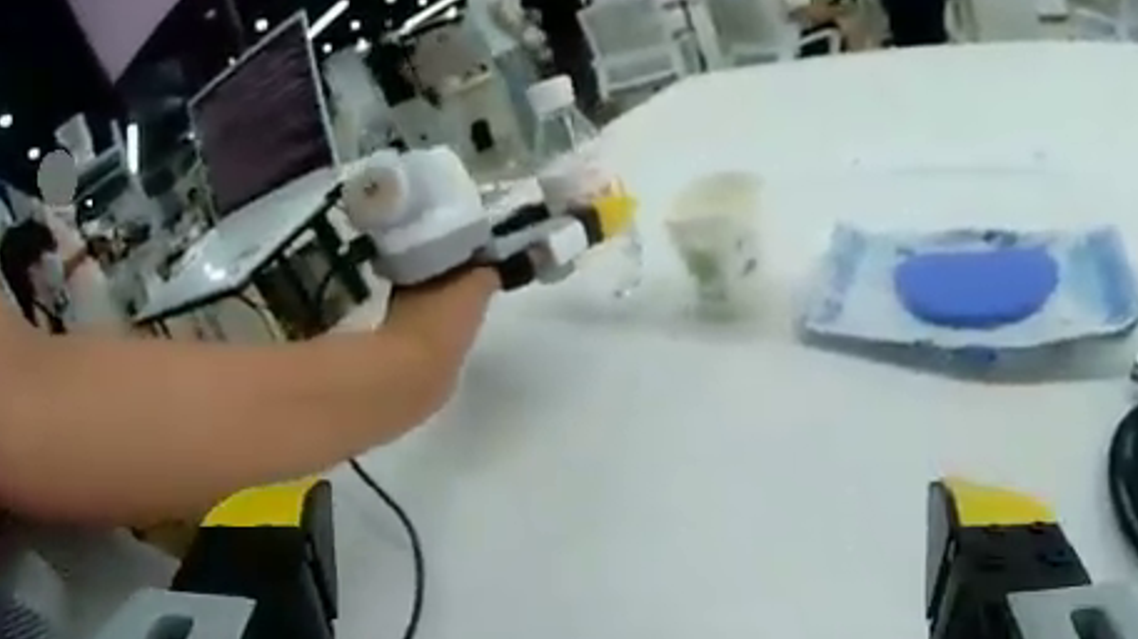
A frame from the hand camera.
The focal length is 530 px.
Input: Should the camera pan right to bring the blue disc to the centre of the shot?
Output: Yes.
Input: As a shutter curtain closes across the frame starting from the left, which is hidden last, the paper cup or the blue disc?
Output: The blue disc.
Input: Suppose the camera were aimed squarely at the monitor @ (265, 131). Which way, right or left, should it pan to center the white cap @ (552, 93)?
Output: Right.
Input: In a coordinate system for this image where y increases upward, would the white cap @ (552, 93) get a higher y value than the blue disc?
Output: Yes.
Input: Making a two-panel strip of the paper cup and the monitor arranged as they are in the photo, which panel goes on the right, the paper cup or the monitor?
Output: The paper cup.
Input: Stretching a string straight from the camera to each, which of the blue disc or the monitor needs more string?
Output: The monitor.
